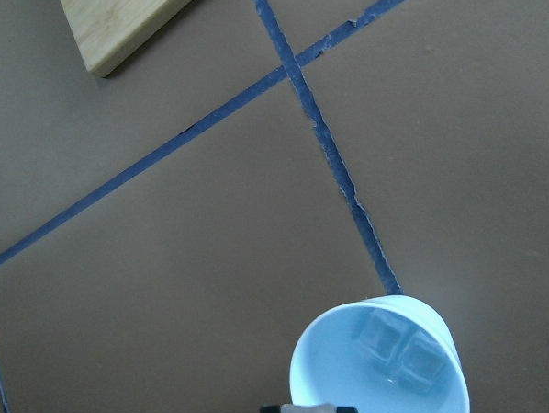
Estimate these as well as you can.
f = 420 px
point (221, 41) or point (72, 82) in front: Point (221, 41).
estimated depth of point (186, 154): 0.331 m.
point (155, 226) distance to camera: 0.342 m.
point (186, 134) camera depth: 0.331 m.
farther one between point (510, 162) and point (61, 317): Point (61, 317).
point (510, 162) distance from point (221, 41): 0.215 m.
